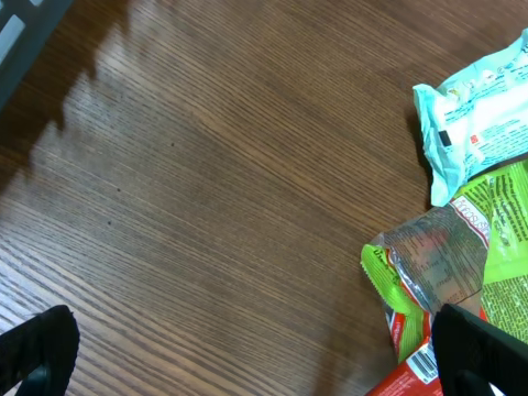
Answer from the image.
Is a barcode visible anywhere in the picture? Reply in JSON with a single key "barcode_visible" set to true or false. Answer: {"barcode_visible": true}
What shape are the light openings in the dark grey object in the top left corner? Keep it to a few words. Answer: Roughly rectangular slots
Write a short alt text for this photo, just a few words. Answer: Colourful packets on a brown wooden surface
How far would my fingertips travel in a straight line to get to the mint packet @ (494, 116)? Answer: 22.4 centimetres
